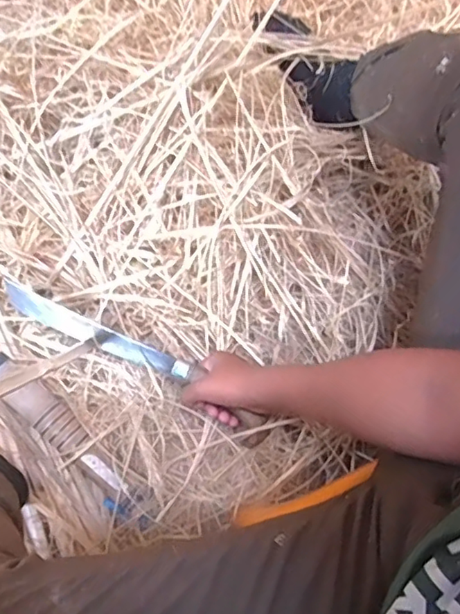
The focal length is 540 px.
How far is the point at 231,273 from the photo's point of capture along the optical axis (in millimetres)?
706

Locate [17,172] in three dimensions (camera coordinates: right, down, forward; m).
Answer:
(-0.306, -0.193, 0.774)

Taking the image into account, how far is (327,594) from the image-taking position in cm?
37.4

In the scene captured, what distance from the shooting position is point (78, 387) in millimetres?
731

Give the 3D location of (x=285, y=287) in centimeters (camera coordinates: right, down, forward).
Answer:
(7.1, -2.5, 68.6)

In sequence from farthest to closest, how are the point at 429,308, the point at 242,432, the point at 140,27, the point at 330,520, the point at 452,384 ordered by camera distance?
the point at 140,27 > the point at 242,432 > the point at 429,308 > the point at 330,520 > the point at 452,384

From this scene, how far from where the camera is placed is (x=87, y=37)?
0.731 m

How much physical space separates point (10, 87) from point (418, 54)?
0.520m

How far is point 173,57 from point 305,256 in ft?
1.004

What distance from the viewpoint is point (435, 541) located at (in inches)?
14.11

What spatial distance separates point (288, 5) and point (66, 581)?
879 mm

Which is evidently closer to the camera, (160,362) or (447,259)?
(447,259)

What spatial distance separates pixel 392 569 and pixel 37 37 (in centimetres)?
74.4

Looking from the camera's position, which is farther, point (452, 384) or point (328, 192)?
point (328, 192)

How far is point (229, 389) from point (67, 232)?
1.117 feet

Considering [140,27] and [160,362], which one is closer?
[160,362]

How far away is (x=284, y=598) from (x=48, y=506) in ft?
1.455

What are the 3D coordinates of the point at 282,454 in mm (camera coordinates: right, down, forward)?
(68, 189, 694)

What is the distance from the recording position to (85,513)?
704mm

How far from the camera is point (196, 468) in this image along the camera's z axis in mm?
692

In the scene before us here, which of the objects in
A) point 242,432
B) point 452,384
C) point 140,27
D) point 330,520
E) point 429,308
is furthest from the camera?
point 140,27

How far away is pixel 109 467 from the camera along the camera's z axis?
70.4 centimetres

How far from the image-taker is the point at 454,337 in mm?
469
